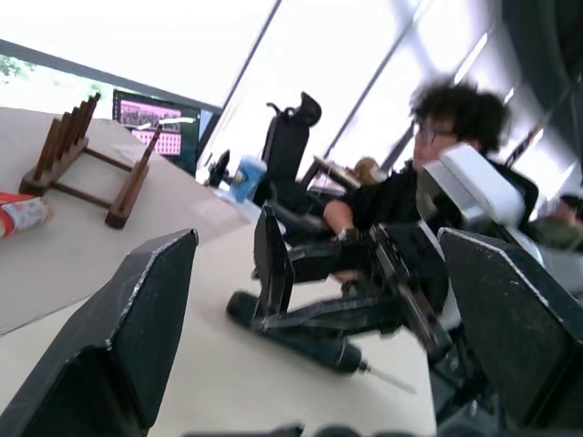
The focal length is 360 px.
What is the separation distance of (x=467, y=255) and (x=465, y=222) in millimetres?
97

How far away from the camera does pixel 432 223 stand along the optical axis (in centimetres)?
19.8

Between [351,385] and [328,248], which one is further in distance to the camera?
[351,385]

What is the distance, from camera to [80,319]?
62mm

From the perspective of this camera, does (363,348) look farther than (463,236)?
Yes

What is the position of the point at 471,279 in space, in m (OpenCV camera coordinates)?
(0.046, 0.016, 0.087)

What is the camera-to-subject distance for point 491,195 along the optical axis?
6.67 inches

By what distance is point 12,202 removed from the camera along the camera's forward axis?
1.145 ft

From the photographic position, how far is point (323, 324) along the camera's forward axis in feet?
0.57

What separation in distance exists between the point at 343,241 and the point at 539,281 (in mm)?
165

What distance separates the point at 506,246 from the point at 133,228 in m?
0.46

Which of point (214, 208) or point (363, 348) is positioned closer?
point (363, 348)

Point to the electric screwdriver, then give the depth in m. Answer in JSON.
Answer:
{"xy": [310, 333], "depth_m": 0.177}

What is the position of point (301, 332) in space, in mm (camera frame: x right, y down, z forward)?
(6, 57, 175)

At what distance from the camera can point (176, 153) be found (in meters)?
1.07

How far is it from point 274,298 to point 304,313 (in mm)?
17

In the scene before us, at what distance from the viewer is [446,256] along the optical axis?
103 millimetres

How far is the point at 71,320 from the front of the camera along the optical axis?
0.06 metres
